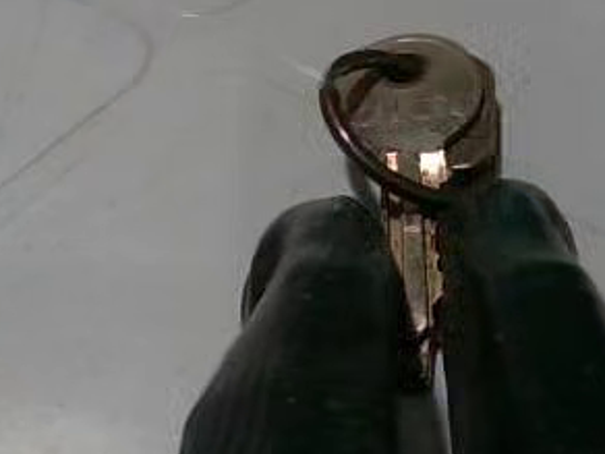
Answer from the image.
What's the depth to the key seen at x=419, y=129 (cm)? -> 10.7cm
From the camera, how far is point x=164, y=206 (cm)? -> 12.2cm
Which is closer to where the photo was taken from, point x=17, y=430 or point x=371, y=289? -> point x=371, y=289
